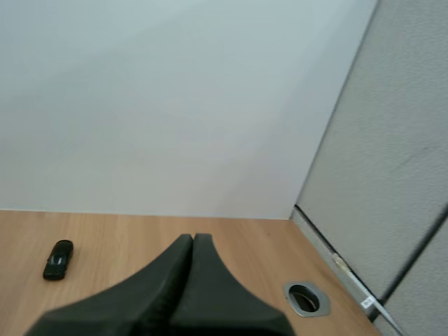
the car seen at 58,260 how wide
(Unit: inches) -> 1.1
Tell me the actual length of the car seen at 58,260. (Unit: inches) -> 2.5
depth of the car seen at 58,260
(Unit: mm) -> 393
